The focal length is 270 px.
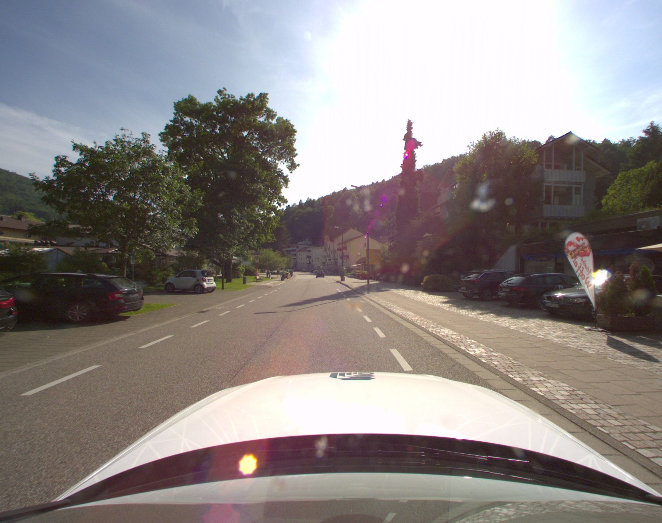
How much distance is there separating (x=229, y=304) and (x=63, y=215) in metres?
6.54

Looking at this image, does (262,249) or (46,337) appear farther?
(262,249)

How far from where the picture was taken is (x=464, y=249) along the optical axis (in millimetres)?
26019

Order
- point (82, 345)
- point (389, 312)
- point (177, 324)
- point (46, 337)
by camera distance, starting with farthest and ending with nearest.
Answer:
point (389, 312) → point (177, 324) → point (46, 337) → point (82, 345)

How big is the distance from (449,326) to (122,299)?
9.73 meters

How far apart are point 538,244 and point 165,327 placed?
18361 millimetres

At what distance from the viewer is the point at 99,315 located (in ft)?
27.6

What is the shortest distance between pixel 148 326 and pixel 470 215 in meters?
24.3

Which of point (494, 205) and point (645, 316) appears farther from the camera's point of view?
point (494, 205)

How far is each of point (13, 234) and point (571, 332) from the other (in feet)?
255

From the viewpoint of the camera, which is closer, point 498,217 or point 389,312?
point 389,312

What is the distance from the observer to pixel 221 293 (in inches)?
763

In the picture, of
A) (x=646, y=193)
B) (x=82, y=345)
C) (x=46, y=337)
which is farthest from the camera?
(x=646, y=193)

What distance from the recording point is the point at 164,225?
10.6 metres

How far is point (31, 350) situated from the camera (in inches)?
228

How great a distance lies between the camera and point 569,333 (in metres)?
6.11

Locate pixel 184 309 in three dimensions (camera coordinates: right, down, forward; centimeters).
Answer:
(-604, 197, 1165)

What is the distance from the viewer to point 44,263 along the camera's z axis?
26.9 metres

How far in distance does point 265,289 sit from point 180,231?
1381 centimetres

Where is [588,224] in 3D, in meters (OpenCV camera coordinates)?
(15.28, -2.16, 15.12)

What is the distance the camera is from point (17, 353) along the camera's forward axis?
5600 mm

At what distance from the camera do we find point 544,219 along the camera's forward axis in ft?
78.6

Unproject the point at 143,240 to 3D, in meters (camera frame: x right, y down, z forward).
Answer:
(-8.04, -0.87, 12.29)
